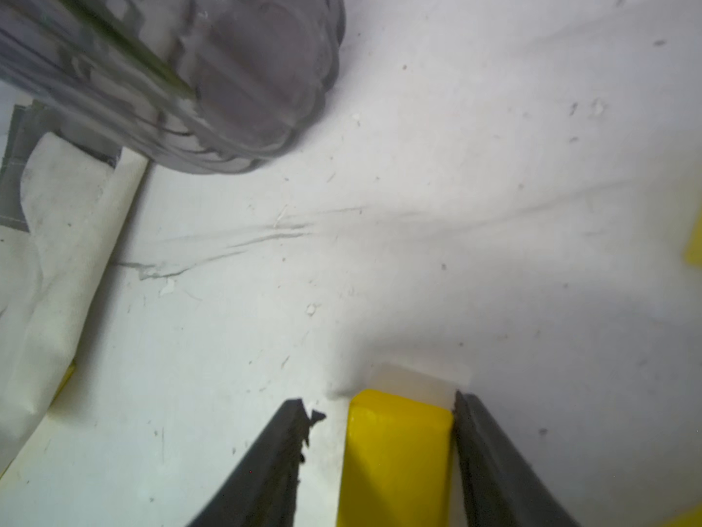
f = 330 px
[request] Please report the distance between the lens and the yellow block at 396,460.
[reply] Approximately 3.4 inches.
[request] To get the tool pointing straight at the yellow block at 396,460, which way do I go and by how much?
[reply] 0.2 inches to the right, 0.0 inches down.
